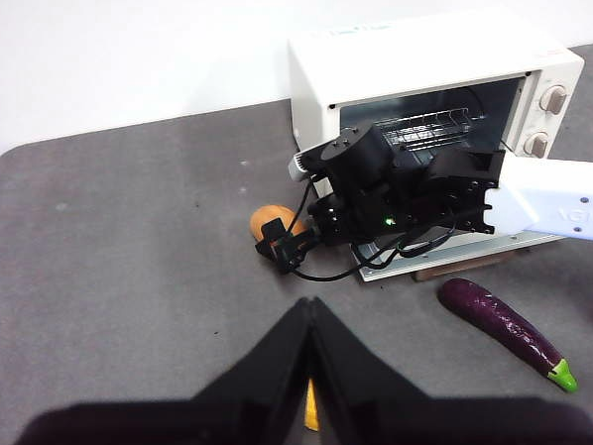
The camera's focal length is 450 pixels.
What is the depth separation between the oven located at <430, 73> and the point at <208, 91>, the farther of the two?
33.0 cm
How far is the spot located at <265, 213> from where the picture was taken?
61.6 cm
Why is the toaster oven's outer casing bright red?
The toaster oven's casing is white, not red.
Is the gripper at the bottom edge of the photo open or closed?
It looks closed.
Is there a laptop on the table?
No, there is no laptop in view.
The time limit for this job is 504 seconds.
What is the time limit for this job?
504 seconds.
